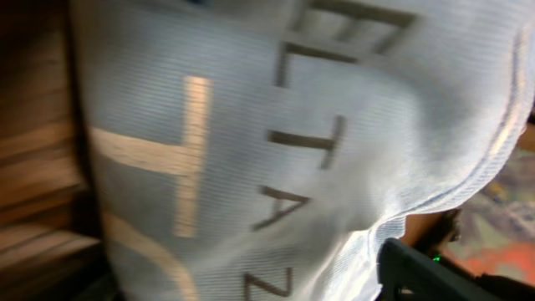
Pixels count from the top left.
Operator: The fabric located at 338,108 is to the right of the end effector, true?
Options: Yes | No
Robot: Yes
Operator: How far does the fabric located at 338,108 lie from the point of view of this shot?
Options: 1.3 inches | 6.2 inches | 0.6 inches | 2.9 inches
Robot: 2.9 inches
Operator: how much up/down does the arm need to go, in the tool frame, to face the fabric located at 338,108 straight on
Options: down: 2.0 inches | up: 2.0 inches
Robot: up: 2.0 inches
